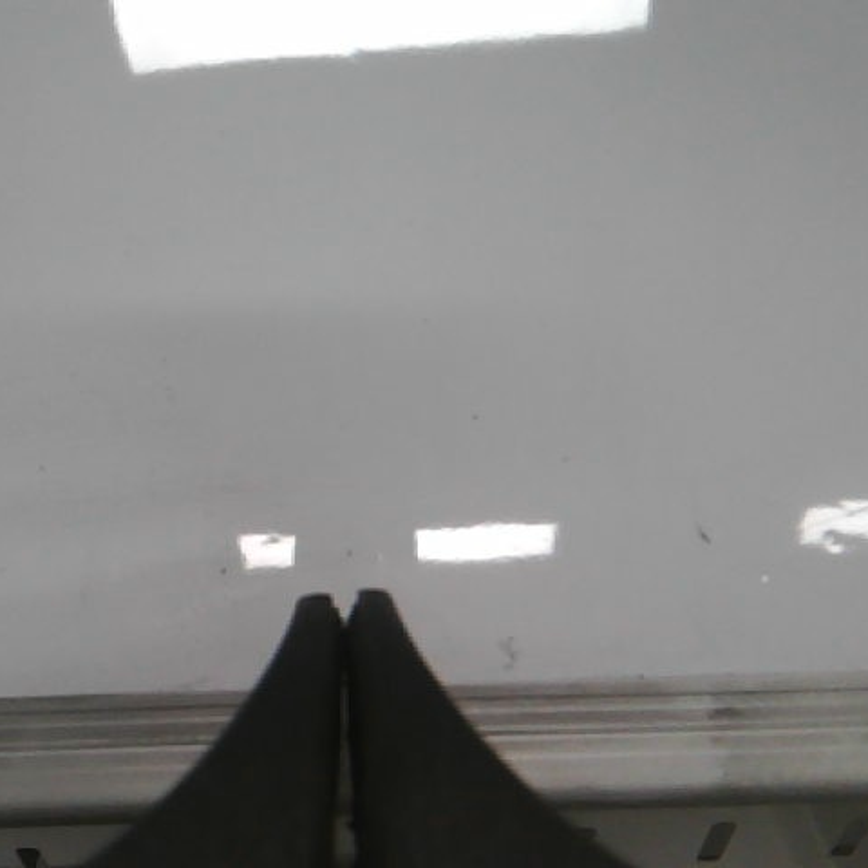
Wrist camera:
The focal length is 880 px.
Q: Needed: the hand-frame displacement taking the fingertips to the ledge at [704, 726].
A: right 5.9 cm, down 3.0 cm and forward 2.2 cm
